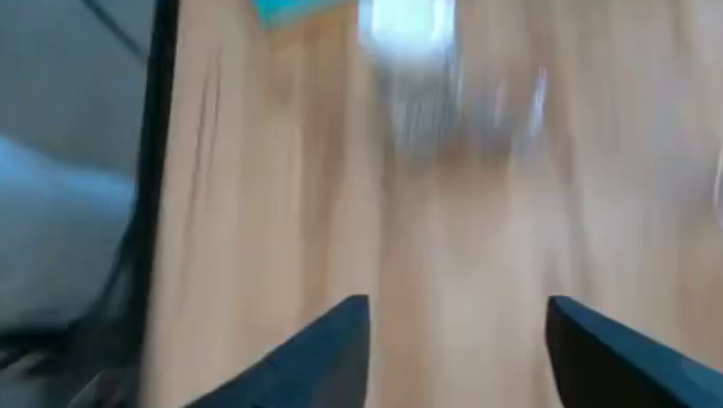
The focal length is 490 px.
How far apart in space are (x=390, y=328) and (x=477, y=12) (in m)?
0.225

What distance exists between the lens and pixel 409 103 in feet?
0.871

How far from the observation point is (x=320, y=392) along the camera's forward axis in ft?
0.223

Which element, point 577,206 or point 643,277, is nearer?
point 643,277

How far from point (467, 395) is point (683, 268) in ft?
0.477

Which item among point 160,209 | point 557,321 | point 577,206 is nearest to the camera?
point 557,321

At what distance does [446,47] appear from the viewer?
0.752 feet

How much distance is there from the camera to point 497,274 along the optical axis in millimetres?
285

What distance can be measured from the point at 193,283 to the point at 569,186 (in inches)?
9.69

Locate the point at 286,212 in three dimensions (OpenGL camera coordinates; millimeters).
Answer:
(-48, -6, -326)

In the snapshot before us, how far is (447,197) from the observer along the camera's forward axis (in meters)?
0.306

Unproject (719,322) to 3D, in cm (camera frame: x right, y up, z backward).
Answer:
(20.1, -6.6, -24.9)

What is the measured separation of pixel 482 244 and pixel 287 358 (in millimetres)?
234

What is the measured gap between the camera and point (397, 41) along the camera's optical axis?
22.3 centimetres

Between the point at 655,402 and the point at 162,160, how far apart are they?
0.353 m

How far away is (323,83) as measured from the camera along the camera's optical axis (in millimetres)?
350

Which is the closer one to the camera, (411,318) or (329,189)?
(411,318)

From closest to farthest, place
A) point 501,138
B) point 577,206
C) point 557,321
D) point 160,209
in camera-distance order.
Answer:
point 557,321, point 577,206, point 501,138, point 160,209

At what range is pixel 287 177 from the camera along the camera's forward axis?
334mm

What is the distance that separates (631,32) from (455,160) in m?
0.148

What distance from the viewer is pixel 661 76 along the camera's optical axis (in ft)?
0.983

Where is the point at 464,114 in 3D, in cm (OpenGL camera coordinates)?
(6.9, 5.9, -32.2)

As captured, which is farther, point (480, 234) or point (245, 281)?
point (245, 281)
